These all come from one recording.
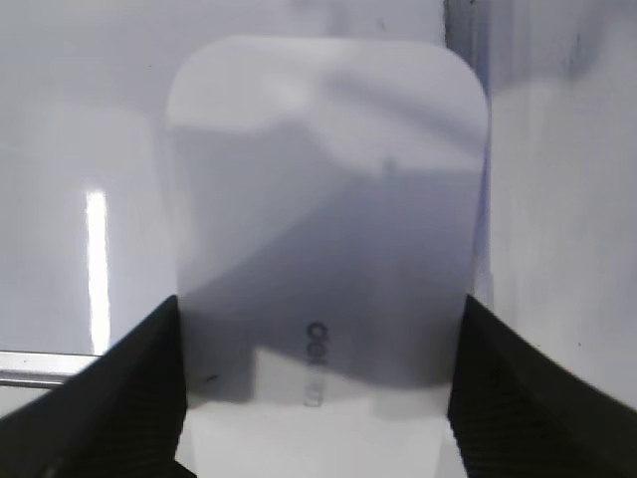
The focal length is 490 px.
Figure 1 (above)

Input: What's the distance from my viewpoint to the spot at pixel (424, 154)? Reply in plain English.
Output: The distance from the camera to the spot at pixel (424, 154) is 9.4 centimeters.
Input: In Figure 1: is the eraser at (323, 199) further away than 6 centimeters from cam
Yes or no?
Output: yes
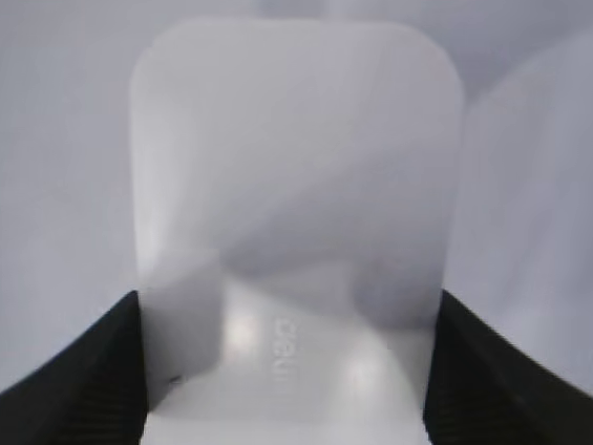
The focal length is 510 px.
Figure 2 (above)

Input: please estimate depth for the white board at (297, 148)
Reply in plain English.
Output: The white board at (297, 148) lies at roughly 9.5 centimeters from the camera.
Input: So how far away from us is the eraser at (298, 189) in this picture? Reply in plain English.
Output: Seen from the camera, the eraser at (298, 189) lies at a depth of 9.7 centimeters.
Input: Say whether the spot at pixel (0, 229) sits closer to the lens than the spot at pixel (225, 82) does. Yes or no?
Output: no
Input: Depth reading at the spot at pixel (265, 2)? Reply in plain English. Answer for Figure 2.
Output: The image puts the spot at pixel (265, 2) at a depth of 16.8 centimeters.
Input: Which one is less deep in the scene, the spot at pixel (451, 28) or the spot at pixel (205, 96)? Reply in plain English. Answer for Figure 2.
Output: Weighing the spot at pixel (451, 28) against the spot at pixel (205, 96) for camera distance, the nearer is the spot at pixel (205, 96).
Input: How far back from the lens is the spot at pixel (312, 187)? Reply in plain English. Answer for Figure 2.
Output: The camera sees the spot at pixel (312, 187) at a depth of 9.7 centimeters.
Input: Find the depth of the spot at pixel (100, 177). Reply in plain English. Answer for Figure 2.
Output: The spot at pixel (100, 177) is at a depth of 18.4 centimeters.
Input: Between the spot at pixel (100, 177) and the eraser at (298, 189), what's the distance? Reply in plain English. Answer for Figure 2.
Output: distance from the spot at pixel (100, 177) to the eraser at (298, 189) is roughly 11.2 centimeters
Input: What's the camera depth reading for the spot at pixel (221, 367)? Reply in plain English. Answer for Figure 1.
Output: Along the camera's viewing axis, the spot at pixel (221, 367) is 10.9 centimeters out.
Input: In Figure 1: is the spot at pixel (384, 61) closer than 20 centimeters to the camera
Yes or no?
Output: yes
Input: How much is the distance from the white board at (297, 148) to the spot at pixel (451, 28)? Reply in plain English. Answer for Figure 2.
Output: The straight-line distance between the white board at (297, 148) and the spot at pixel (451, 28) is 11.3 centimeters.
